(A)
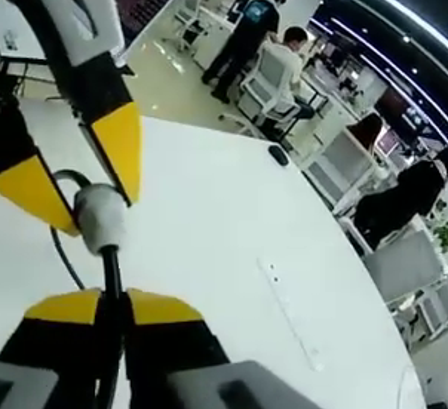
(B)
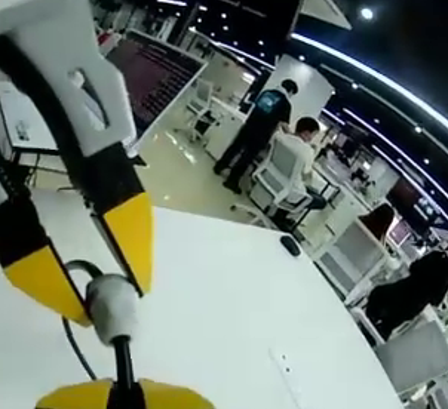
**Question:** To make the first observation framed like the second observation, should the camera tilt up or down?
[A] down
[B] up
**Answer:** B

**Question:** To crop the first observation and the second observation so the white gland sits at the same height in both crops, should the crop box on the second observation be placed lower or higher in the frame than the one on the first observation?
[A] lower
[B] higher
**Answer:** A

